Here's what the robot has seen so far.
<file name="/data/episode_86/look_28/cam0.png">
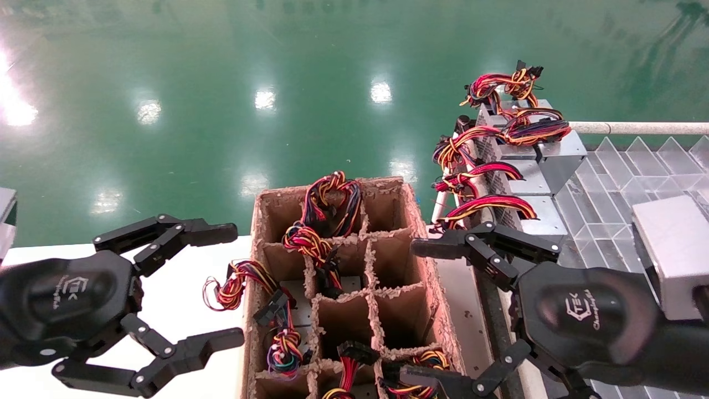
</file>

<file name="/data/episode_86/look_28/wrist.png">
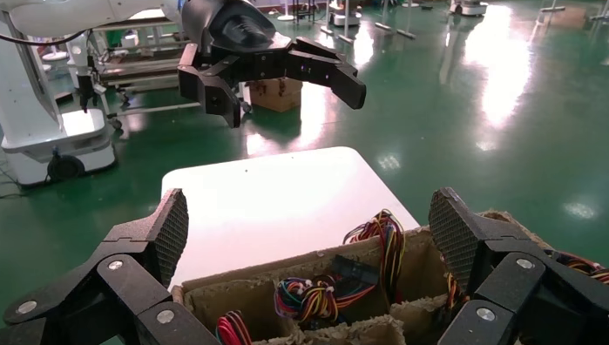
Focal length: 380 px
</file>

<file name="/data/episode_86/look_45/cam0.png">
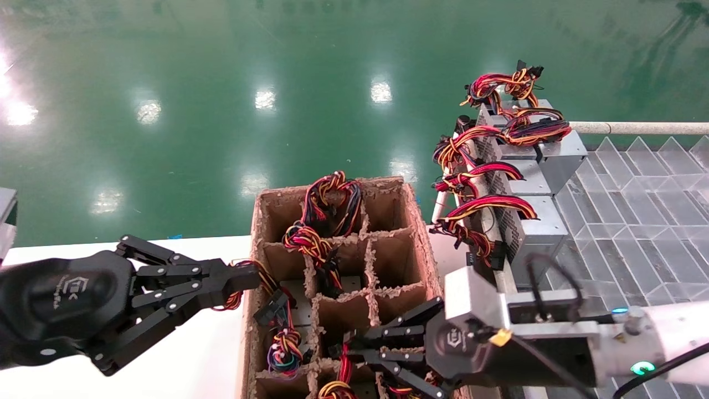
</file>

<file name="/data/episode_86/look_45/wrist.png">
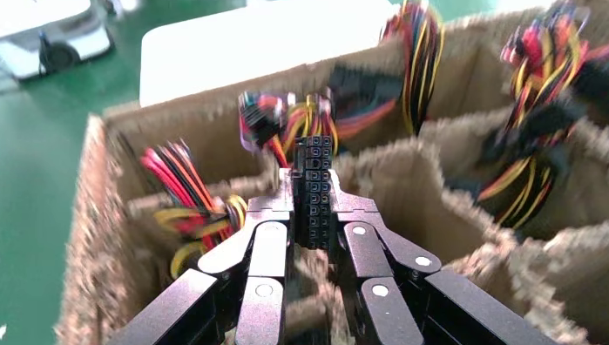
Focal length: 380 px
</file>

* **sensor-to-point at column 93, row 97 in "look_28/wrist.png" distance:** 2.49 m
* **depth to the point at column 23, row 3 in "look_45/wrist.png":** 1.80 m
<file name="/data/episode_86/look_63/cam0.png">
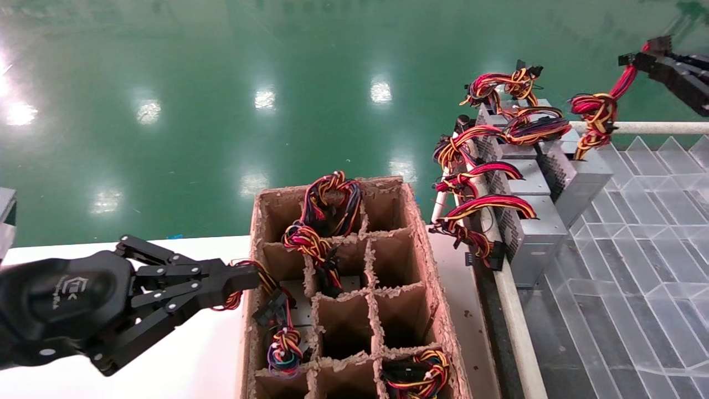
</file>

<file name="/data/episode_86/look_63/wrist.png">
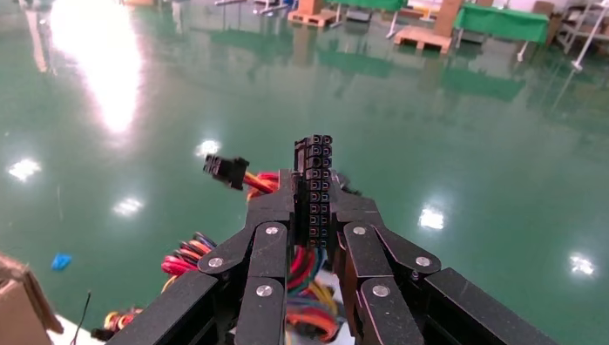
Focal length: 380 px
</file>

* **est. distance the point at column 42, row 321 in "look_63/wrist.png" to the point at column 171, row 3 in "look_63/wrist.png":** 6.14 m
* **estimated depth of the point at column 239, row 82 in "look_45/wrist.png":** 0.26 m
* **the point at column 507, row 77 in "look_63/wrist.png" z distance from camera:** 4.79 m
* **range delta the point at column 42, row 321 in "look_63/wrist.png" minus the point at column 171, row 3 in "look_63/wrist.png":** -5.23 m
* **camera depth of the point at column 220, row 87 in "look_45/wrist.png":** 0.26 m
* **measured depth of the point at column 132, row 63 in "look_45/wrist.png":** 2.08 m
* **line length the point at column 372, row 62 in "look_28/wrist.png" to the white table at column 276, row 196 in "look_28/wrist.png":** 3.38 m
